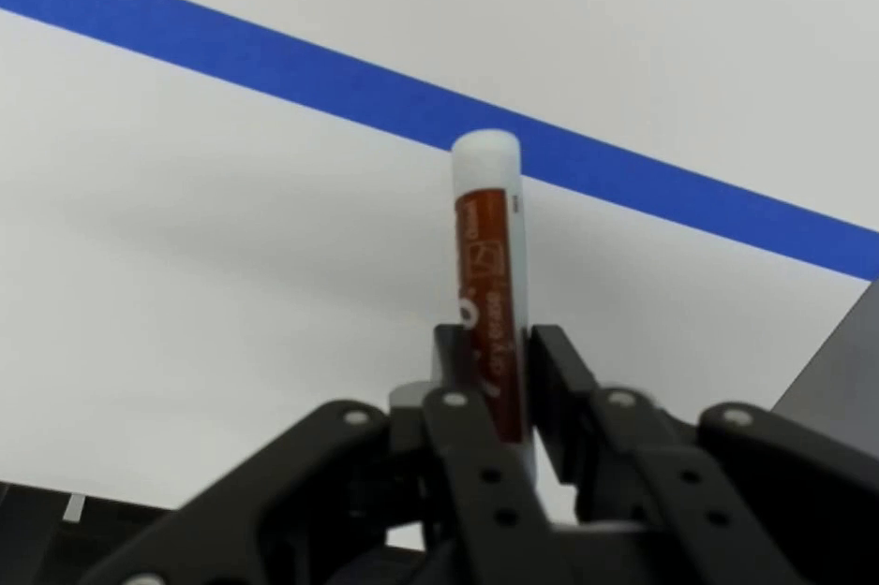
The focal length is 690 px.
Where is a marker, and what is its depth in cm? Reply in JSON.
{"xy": [488, 182], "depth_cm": 16.5}
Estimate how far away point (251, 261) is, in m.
0.317
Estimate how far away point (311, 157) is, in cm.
29.3
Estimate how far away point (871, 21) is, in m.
0.279
